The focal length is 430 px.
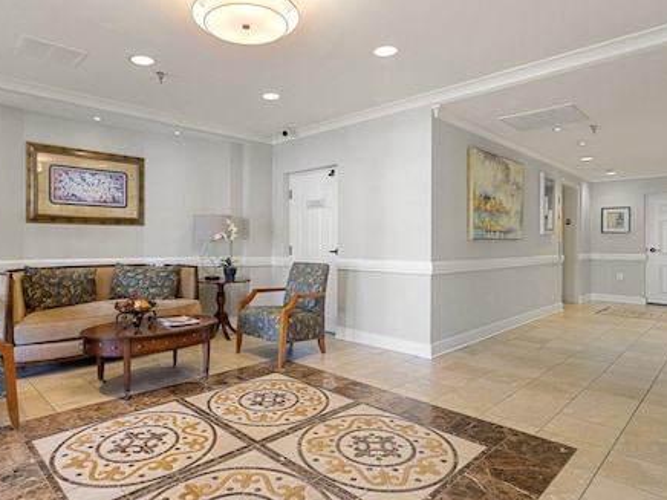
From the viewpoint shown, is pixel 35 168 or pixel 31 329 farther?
pixel 35 168

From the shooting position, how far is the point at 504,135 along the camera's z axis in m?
5.26

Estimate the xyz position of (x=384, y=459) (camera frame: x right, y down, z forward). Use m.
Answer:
(0.27, 1.12, 2.34)

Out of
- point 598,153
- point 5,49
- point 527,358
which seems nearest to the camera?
point 5,49

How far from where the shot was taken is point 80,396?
125 inches

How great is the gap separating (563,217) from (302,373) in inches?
262

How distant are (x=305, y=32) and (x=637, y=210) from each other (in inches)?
318

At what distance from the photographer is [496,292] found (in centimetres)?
546

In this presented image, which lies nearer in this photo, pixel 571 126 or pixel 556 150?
pixel 571 126

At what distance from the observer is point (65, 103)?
4041mm

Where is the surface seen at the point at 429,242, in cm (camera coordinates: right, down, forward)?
(95, -8, 433)

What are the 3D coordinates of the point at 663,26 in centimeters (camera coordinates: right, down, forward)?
(214, -146, 283)

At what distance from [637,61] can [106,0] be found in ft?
11.9

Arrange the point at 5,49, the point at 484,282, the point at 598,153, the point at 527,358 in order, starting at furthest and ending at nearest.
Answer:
the point at 598,153 > the point at 484,282 > the point at 527,358 > the point at 5,49

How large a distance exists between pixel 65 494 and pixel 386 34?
3189mm

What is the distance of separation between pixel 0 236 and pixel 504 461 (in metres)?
4.82

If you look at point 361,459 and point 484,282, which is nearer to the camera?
point 361,459

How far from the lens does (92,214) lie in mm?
4822

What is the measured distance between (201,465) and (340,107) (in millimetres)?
3610

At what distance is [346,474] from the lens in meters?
2.18

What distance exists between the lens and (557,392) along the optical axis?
3449mm

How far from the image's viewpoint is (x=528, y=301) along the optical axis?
6236 millimetres

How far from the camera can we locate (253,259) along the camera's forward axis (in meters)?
5.93
